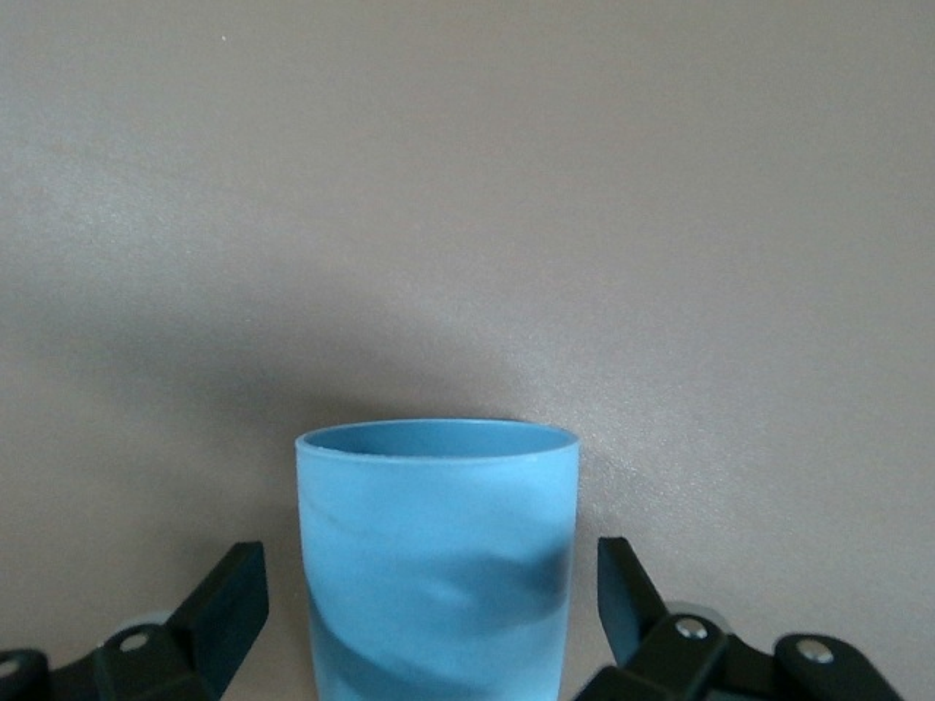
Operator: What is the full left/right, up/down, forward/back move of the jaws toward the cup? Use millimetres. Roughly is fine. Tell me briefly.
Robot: Should be 3 millimeters right, 25 millimeters up and 33 millimeters back.
